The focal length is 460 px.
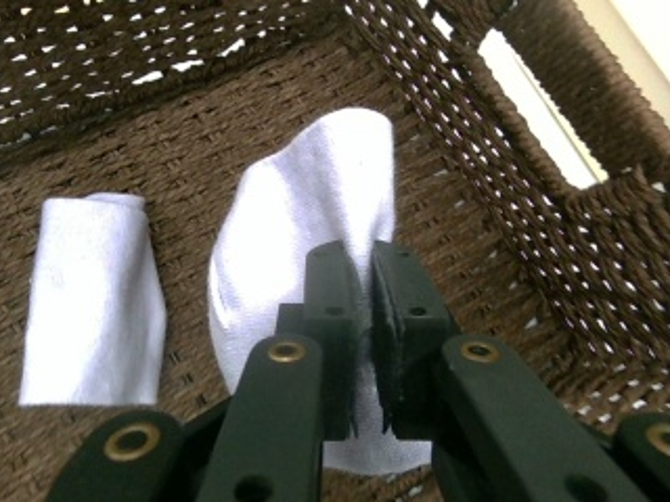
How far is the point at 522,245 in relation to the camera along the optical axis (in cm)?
25.4

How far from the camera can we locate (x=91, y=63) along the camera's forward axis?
20.7 centimetres

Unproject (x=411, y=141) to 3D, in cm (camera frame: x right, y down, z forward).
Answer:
(4.5, -6.6, 27.3)

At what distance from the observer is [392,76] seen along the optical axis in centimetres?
27.0

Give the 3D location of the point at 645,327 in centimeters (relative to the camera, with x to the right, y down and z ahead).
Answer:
(14.1, 3.5, 21.2)

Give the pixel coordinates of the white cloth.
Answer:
(275,239)

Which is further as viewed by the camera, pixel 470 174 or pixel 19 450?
pixel 470 174

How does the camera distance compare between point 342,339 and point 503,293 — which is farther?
point 503,293

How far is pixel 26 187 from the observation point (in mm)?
219

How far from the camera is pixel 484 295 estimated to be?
0.260 metres

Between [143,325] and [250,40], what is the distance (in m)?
0.169

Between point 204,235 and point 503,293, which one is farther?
point 503,293

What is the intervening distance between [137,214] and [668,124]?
27.0cm

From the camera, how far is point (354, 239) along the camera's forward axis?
0.115 meters

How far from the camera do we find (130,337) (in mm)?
187

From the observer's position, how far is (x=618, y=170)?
0.589 ft

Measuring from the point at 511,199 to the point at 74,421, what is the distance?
0.240 metres

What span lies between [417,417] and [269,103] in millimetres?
214
